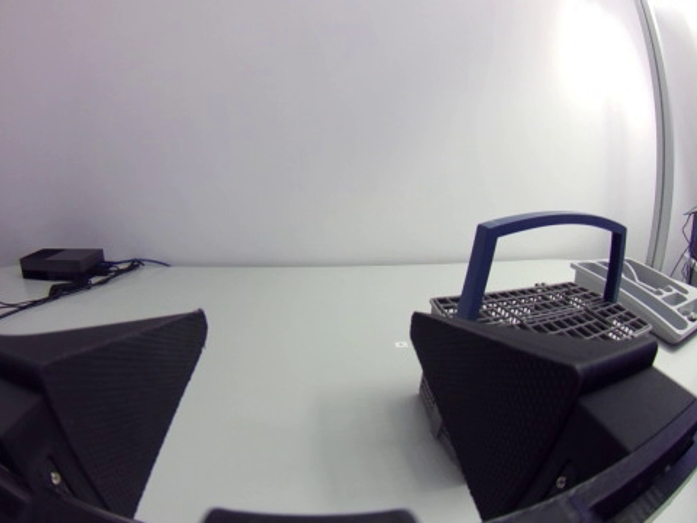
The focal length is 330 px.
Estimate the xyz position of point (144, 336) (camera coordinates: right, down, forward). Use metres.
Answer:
(-0.046, 0.018, 0.064)

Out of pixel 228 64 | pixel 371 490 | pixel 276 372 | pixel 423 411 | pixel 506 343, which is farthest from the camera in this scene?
pixel 228 64

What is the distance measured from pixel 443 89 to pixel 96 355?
0.87 metres

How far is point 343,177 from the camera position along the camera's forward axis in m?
0.77

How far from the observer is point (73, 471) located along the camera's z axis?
0.115 ft

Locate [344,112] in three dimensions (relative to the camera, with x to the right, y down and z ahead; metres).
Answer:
(-0.002, -0.349, 0.719)

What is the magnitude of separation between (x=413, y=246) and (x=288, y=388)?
1.865ft

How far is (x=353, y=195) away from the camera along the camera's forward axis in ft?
2.56

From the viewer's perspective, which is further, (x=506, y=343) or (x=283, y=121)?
(x=283, y=121)

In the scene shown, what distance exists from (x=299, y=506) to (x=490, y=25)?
107.2 cm

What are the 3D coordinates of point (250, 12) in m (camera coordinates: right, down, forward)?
(-0.221, -0.602, 0.604)

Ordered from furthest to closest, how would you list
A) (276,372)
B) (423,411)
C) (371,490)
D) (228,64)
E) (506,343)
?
(228,64) → (276,372) → (423,411) → (371,490) → (506,343)

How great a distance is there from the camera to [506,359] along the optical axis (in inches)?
2.48

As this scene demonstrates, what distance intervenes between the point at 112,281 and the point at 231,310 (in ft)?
1.15

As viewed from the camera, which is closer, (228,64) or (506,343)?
(506,343)

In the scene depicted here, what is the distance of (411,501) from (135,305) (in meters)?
0.56

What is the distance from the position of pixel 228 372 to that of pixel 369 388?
0.569ft

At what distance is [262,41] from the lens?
0.64 m

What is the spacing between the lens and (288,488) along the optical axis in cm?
22.4

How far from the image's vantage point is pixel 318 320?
0.54 m

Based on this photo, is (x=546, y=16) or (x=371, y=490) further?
(x=546, y=16)

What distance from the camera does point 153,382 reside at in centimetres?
6.7

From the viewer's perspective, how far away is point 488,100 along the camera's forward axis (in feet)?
2.48
